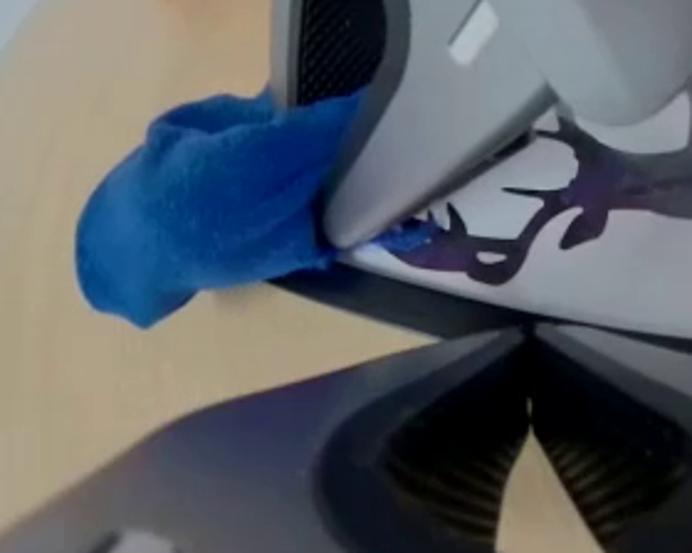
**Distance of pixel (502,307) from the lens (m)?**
0.116 m

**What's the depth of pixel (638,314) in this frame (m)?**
0.100 m

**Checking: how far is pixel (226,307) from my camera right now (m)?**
0.163 m

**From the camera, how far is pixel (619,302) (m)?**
0.104 m

